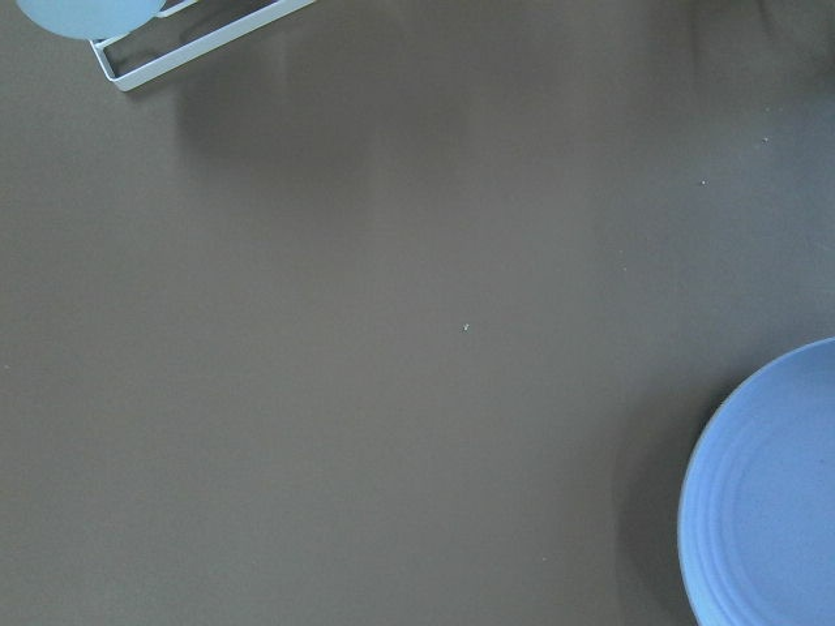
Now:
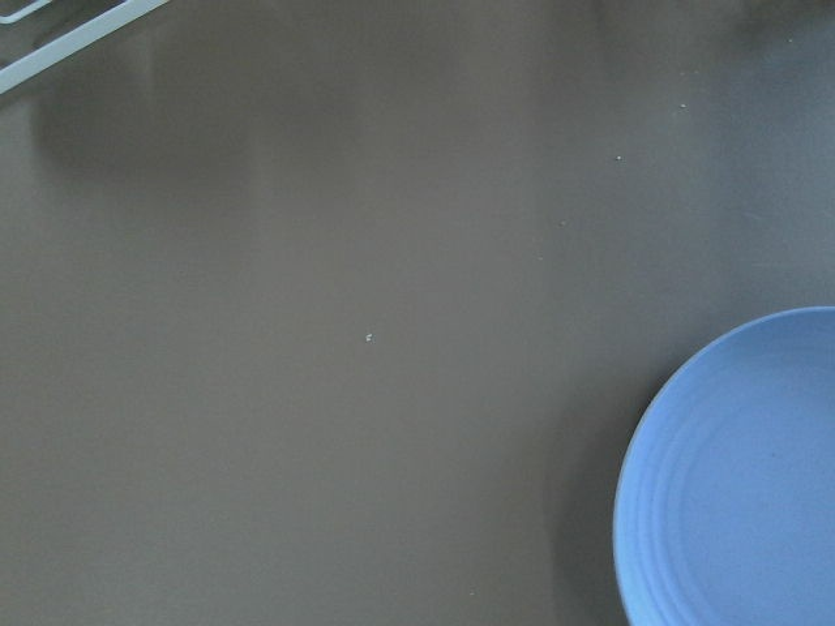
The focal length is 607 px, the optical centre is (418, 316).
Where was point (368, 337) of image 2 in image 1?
[465, 326]
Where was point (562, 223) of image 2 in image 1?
[648, 238]
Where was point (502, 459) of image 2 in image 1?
[579, 446]
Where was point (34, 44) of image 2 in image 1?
[181, 38]
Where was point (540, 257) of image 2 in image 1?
[626, 267]
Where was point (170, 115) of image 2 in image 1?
[300, 112]
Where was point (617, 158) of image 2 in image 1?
[703, 182]
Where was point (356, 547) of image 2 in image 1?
[443, 512]
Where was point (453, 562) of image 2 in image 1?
[528, 533]
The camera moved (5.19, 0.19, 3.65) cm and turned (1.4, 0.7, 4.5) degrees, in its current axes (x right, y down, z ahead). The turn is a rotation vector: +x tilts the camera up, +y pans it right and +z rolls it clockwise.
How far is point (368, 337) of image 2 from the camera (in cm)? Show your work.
Match in image 1: (465, 326)
Lens distortion: small
With the camera's turn undone = (465, 326) rotated by (-1.4, -0.7, -4.5) degrees = (459, 337)
Shift in x = 459 - 368 = 91 px
Pixels from centre = 459 - 418 = 41 px
Depth = (focal length * move right - pixels from centre * move ahead) / shift = (607 * 5.19 - 41 * 3.65) / 91 = (3150.33 - 149.65) / 91 = 3000.68 / 91 = 33.0 cm
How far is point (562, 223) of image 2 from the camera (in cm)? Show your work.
Match in image 1: (648, 238)
Lens distortion: small
With the camera's turn undone = (648, 238) rotated by (-1.4, -0.7, -4.5) degrees = (633, 236)
Shift in x = 633 - 562 = 71 px
Pixels from centre = 633 - 418 = 215 px
Depth = (focal length * move right - pixels from centre * move ahead) / shift = (607 * 5.19 - 215 * 3.65) / 71 = (3150.33 - 784.75) / 71 = 2365.58 / 71 = 33.3 cm
